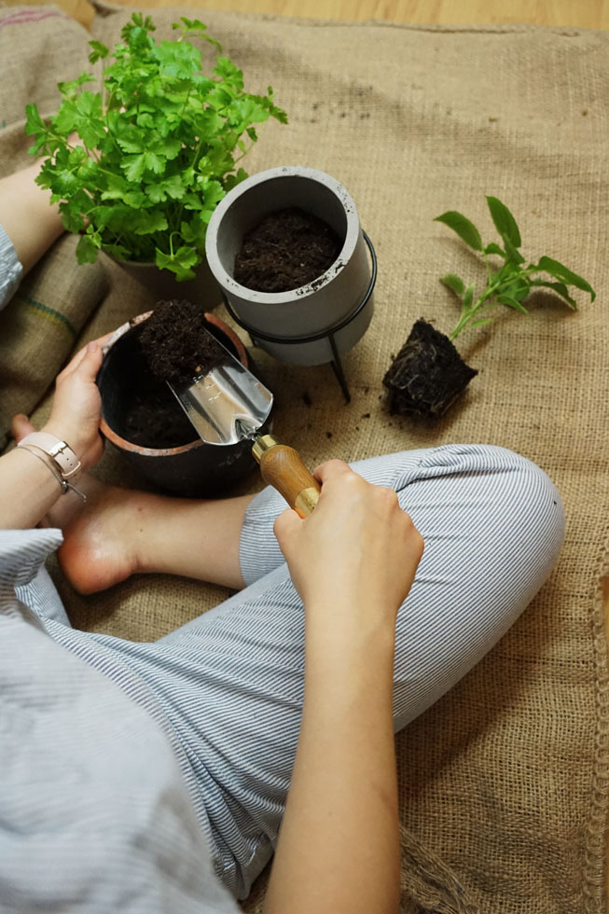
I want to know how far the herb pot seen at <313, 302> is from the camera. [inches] 29.8
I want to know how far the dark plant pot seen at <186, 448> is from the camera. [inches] 31.0
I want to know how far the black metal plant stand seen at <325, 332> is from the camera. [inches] 31.4
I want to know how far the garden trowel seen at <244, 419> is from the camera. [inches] 30.8
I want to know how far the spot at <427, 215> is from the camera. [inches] 38.4
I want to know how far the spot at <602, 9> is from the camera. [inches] 40.3
